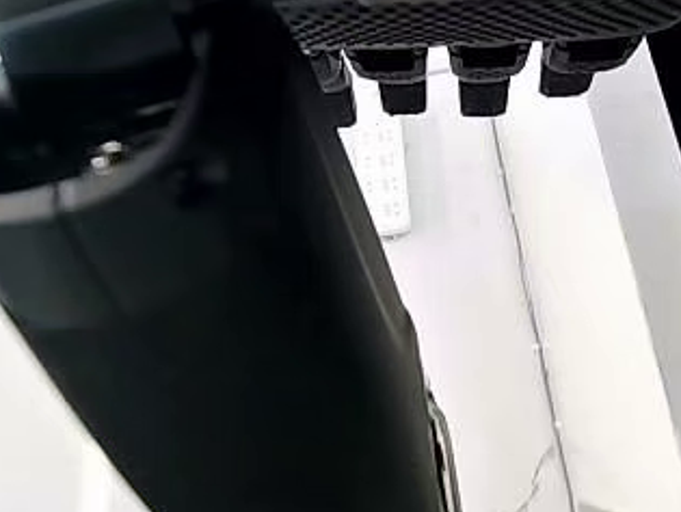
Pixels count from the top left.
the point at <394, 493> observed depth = 7.2 cm
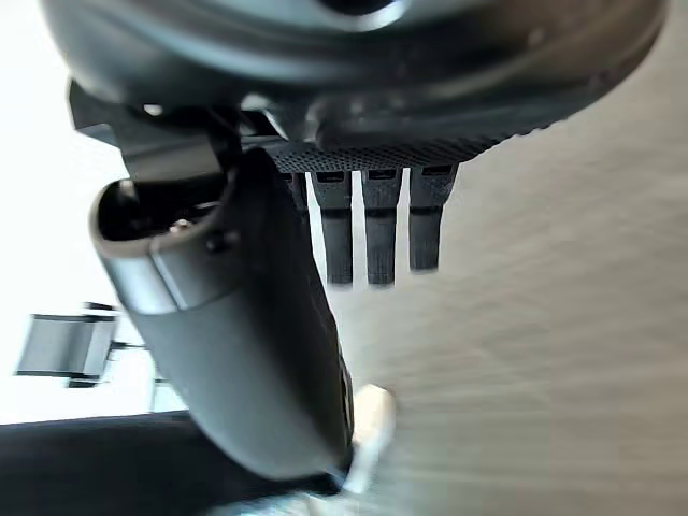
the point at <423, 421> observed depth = 75.9 cm
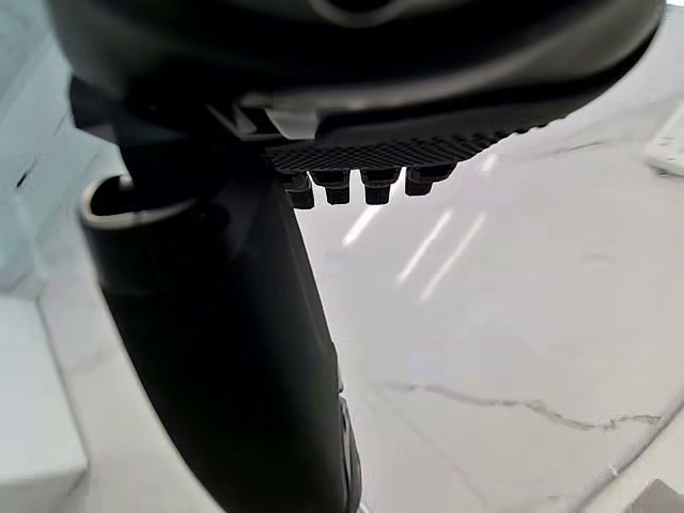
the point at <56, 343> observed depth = 99.8 cm
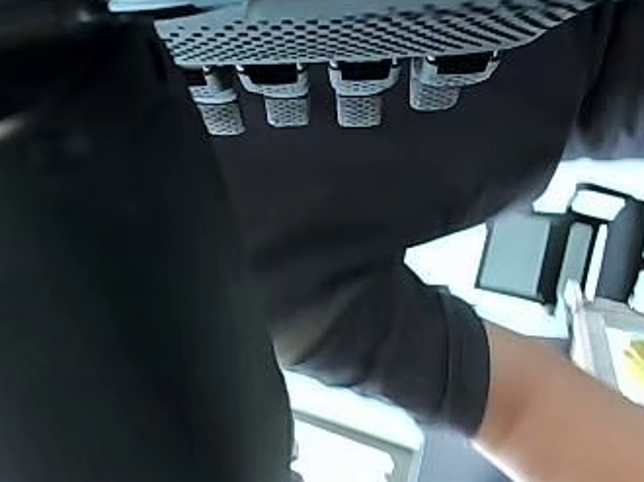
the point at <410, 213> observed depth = 45.4 cm
